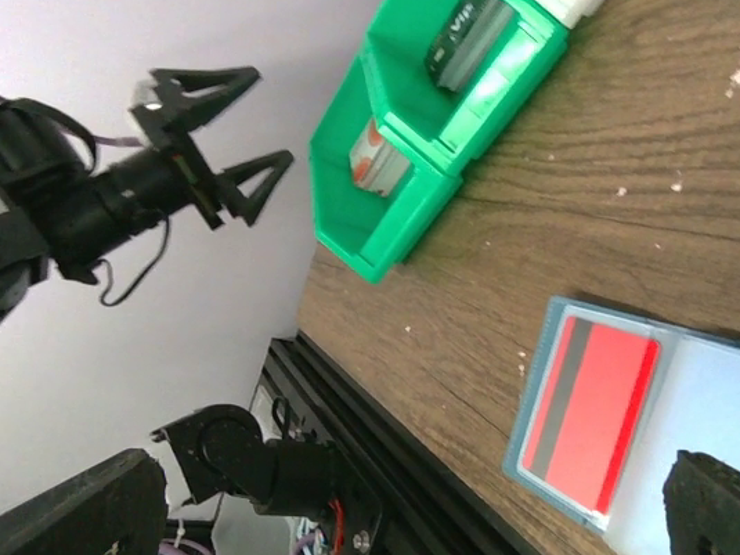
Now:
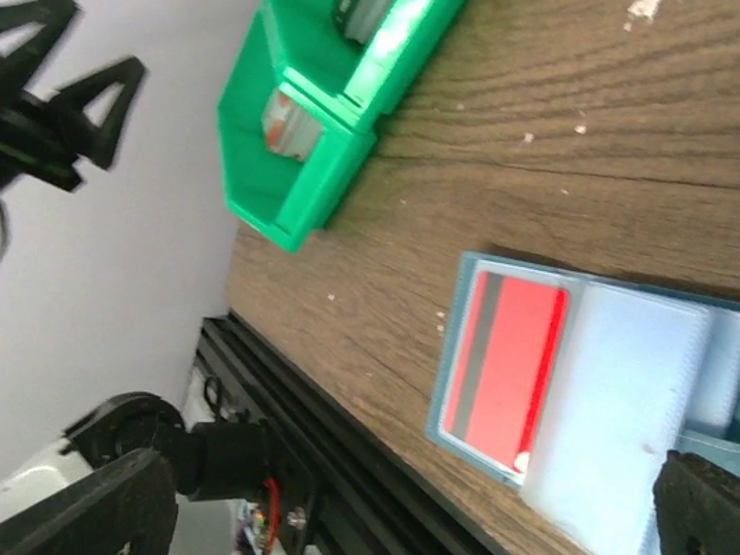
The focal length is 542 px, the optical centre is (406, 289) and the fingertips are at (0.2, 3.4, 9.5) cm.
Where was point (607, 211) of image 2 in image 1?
[702, 267]
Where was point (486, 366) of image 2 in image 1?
[570, 408]
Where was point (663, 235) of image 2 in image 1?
out of view
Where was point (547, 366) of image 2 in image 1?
[635, 414]
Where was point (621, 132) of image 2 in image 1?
[720, 193]
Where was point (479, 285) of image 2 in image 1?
[566, 330]
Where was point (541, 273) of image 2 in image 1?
[632, 323]
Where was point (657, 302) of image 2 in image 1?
out of view
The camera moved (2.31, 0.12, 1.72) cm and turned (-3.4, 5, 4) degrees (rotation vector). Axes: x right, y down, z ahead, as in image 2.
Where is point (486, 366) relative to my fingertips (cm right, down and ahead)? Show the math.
Same point in image 1: (570, 408)
Lens distortion: small
With the camera's turn undone = (570, 408) rotated by (3.4, -5, -4) degrees = (525, 363)
Parallax in x = 525 − 486 = 39 px
Pixels from centre = 525 − 406 = 119 px
Depth = (focal length × move right − pixels from centre × move ahead) / parallax = (542 × 2.31 − 119 × 1.72) / 39 = (1252.02 − 204.68) / 39 = 1047.34 / 39 = 26.9 cm
Right of the camera = (x − centre x) × depth / focal length = (486 − 406) × 26.9 / 542 = 4.0 cm
Down from the camera = (y − centre y) × depth / focal length = (366 − 289) × 26.9 / 542 = 3.8 cm
From the fingertips = (right, down, depth) − fingertips = (4.0, 3.8, 26.9) − (0.2, 3.4, 9.5) = (3.8, 0.4, 17.4) cm
Would closing now pinch that exact spot? no
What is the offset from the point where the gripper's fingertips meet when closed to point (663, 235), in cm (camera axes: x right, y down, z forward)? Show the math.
Same point in image 1: out of view, so can't triangulate
Depth by eye ≈ 21.3 cm
Right of the camera = (x − centre x) × depth / focal length = (663 − 406) × 21.3 / 542 = 10.1 cm
Down from the camera = (y − centre y) × depth / focal length = (235 − 289) × 21.3 / 542 = -2.1 cm
From the fingertips = (right, down, depth) − fingertips = (10.1, -2.1, 21.3) − (0.2, 3.4, 9.5) = (9.9, -5.5, 11.8) cm
Would closing now pinch that exact spot? no
